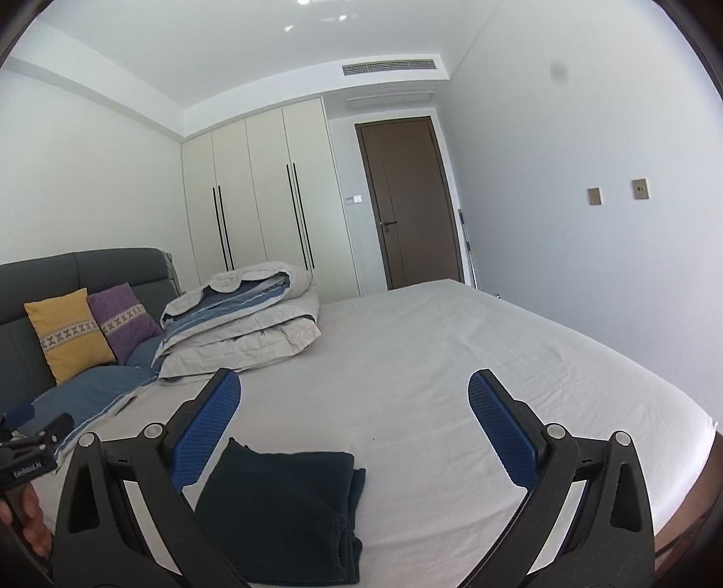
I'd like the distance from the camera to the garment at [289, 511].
0.29 metres.

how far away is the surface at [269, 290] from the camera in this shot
1.10 metres.

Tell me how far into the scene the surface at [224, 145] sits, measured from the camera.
2.88 metres.

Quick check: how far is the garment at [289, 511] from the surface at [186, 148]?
4.08 metres.

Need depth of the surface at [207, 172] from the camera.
2.94 metres.

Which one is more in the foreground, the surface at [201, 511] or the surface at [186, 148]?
The surface at [201, 511].

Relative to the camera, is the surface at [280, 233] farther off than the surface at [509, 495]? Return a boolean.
True

